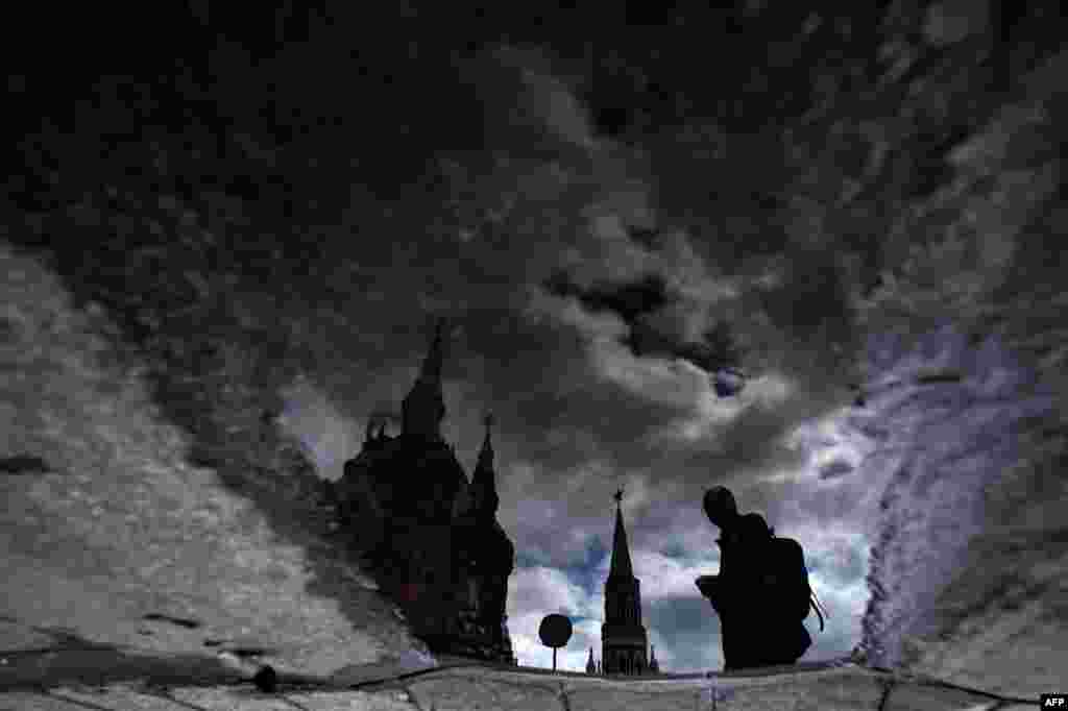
1. Could you estimate how far point (525,7) is from the camera? Measure in mm.
496
2. Of the two, point (1028,15) and the paving stone at pixel (354,702), which one is farther back?
paving stone at pixel (354,702)
3. Estimate the camera's range to point (902,4). Measure in mm.
475
4. Work out how far point (322,593) is from the camera's viewpoint. Measure in mm.
758
5. Please estimate how far the paving stone at pixel (354,702) lies from point (322,593). Measure in mm.
265
6. Now find how far point (902,4) is from point (1028,15). Measure in mm.
77
